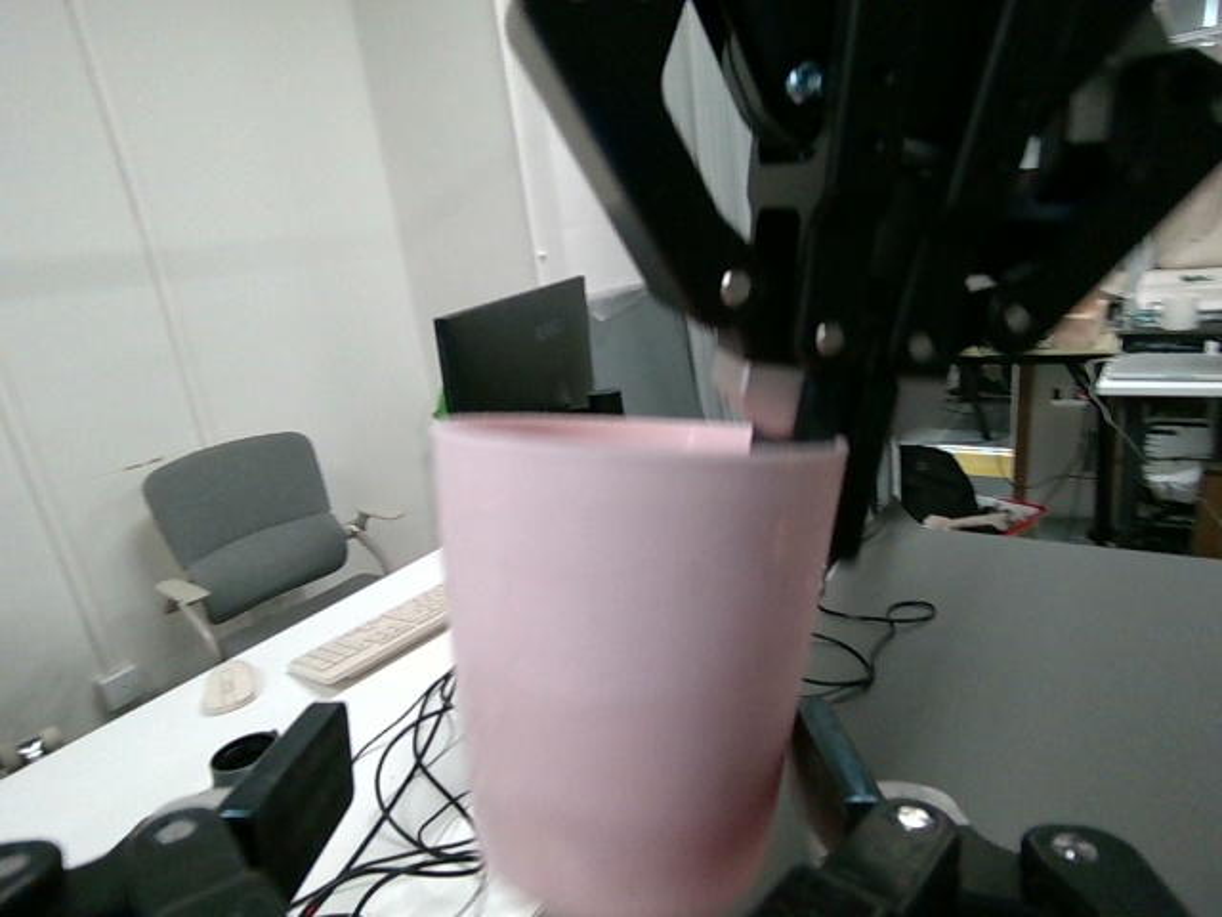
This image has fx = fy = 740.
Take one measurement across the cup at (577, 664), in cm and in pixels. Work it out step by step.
True span ≈ 5.7 cm
Edges: (453, 664), (804, 664)
Span in the image = 804 − 453 = 351 px
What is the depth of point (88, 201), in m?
1.811
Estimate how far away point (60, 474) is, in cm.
179.8
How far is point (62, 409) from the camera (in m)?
1.794
